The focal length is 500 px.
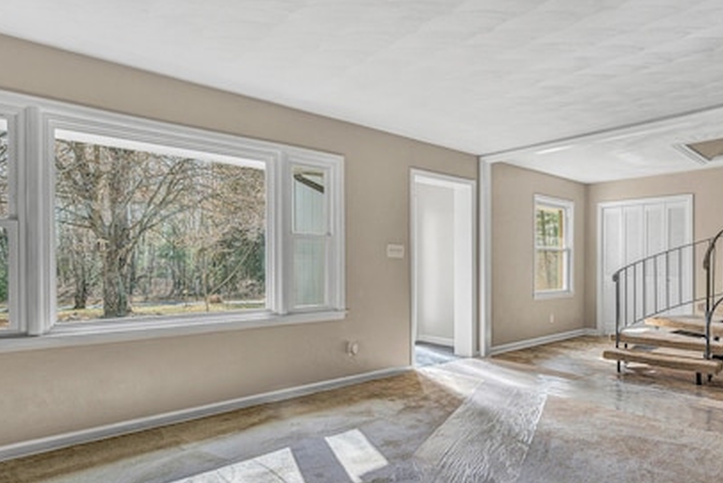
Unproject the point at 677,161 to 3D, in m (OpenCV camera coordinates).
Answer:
(4.14, -1.04, 6.12)

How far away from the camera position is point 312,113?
4.63 metres

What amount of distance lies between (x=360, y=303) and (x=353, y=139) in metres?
1.60

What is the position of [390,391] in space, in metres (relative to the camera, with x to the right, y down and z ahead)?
(0.29, 1.39, 4.47)

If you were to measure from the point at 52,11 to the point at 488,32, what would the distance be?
2.41 m

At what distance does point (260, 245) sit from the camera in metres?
4.40

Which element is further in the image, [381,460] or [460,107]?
[460,107]

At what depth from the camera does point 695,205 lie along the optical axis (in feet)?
21.4

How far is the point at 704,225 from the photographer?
21.1ft

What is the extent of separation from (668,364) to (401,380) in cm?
266

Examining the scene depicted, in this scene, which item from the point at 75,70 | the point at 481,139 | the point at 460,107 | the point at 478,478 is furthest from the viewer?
the point at 481,139

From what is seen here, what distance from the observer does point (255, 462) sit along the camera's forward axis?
2.98 m

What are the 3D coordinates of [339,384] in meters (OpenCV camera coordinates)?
(-0.19, 1.36, 4.65)

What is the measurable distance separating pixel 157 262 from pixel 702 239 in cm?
671

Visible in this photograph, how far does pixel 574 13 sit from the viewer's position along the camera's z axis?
2681mm

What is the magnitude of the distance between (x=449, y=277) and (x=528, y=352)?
1.55 metres

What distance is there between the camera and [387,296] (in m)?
5.09

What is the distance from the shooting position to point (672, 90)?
3711 millimetres

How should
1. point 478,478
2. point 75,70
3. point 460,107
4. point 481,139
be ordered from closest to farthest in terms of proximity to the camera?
point 478,478 → point 75,70 → point 460,107 → point 481,139

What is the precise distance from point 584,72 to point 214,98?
2.80m

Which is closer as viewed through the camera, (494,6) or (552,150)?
(494,6)

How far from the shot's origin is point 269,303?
4.40 m

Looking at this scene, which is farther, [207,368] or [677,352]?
[677,352]
